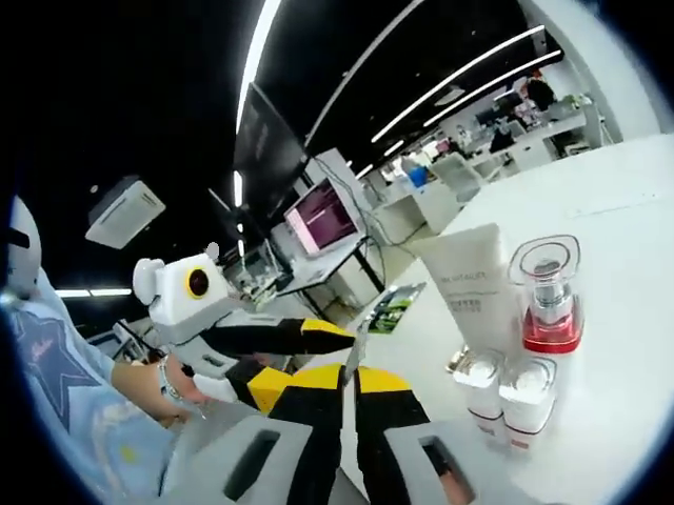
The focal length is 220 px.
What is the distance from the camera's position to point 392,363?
1.063 feet

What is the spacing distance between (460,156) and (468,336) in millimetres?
1885

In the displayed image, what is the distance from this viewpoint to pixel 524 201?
497 mm

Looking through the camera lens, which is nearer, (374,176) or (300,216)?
(300,216)

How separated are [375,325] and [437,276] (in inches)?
13.68

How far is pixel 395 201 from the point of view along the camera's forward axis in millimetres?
3153

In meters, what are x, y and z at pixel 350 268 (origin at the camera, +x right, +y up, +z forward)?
(-0.010, -0.047, 2.039)

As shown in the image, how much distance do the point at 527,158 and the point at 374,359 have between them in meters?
2.329

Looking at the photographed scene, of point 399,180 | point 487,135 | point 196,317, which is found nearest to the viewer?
point 196,317

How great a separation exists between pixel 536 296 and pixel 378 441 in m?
0.094

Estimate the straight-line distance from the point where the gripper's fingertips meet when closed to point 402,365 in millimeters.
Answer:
213

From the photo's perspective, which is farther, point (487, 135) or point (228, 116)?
point (487, 135)

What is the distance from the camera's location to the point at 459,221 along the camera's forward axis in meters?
0.721

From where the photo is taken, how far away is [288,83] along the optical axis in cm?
204.5

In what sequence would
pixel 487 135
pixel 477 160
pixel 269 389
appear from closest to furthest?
pixel 269 389
pixel 477 160
pixel 487 135

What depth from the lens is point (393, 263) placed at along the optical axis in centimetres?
310.4

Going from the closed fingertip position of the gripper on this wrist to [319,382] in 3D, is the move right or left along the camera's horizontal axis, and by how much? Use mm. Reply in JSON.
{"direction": "left", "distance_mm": 25}

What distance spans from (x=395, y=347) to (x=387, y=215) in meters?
3.219

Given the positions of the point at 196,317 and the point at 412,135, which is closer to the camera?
the point at 196,317

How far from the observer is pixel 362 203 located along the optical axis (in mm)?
3533

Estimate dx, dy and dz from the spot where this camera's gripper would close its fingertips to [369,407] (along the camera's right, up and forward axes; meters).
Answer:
(-0.005, 0.004, -0.061)

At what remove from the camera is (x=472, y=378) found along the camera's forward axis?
0.315 ft

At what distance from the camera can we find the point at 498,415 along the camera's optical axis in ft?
0.293

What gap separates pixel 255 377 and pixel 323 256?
0.751 metres

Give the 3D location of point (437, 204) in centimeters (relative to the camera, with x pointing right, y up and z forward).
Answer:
(110.7, 76.0, 264.7)

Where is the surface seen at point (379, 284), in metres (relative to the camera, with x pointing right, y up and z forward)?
(0.125, -0.092, 0.979)

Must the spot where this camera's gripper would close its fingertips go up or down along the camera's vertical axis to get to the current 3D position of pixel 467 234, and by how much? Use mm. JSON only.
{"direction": "up", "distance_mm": 70}
